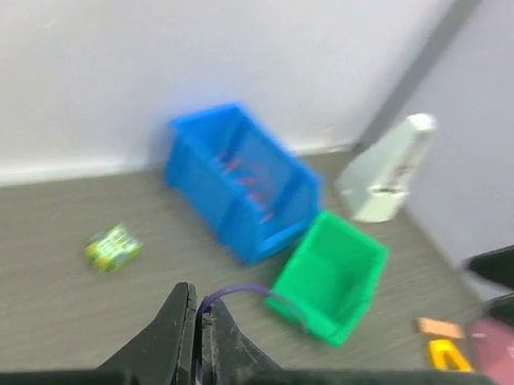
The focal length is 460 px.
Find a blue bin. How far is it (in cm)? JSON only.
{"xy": [237, 203], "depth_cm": 65.2}
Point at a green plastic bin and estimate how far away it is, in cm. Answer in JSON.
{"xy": [328, 279], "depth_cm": 74.9}
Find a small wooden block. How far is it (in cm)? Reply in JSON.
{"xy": [431, 327], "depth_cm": 73.7}
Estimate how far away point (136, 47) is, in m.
0.620
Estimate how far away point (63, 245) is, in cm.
63.7
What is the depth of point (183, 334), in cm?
10.0
